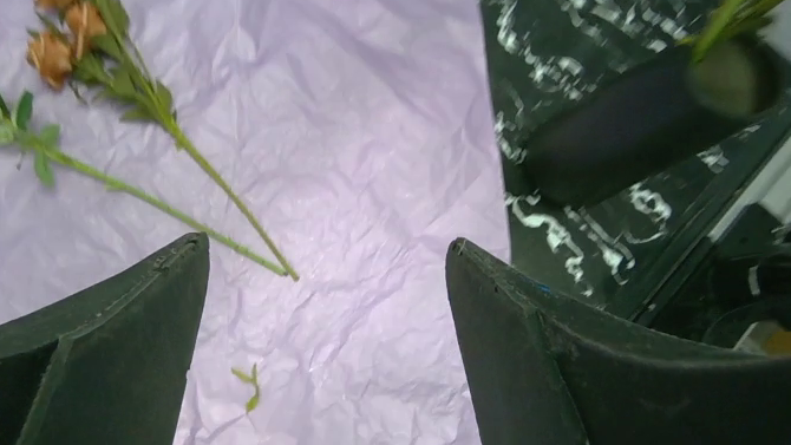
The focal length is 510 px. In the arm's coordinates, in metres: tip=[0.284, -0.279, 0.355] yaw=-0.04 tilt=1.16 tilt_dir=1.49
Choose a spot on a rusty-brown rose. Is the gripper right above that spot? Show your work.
Rusty-brown rose: at (48, 53)
Where the gripper would land: (295, 305)
Error right in the picture ≈ -0.235 m
Error up in the picture ≈ 0.225 m
Picture right, in the arm's axes = (cos(yaw), sin(yaw)) = (cos(-0.04), sin(-0.04)) = (0.999, -0.040)
Picture up, in the arm's axes = (-sin(yaw), cos(yaw)) = (0.040, 0.999)
Move = error right × picture right + error up × picture up = -0.235 × (0.999, -0.040) + 0.225 × (0.040, 0.999) = (-0.226, 0.234) m
Target = tip + move = (0.284, -0.279) + (-0.226, 0.234) = (0.058, -0.045) m
Distance to move = √((-0.226)² + 0.234²) = 0.325 m
Lined up (within 0.02 m)? 0.325 ≥ 0.02, so no
